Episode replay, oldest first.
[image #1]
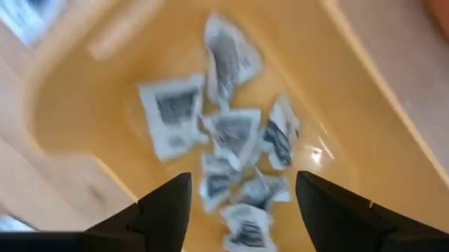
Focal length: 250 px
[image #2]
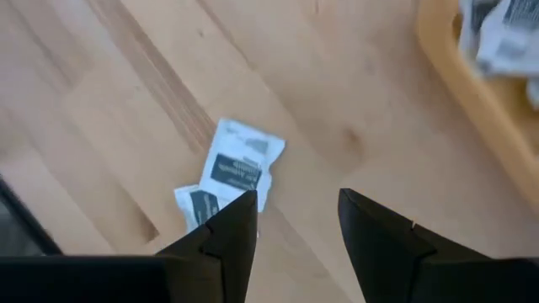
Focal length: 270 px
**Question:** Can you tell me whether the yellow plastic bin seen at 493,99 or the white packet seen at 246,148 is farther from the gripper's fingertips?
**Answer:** The yellow plastic bin.

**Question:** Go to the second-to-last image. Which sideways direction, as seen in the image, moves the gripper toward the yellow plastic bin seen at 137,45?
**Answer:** Left.

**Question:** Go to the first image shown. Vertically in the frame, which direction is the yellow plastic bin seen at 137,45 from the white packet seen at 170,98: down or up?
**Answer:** Up.

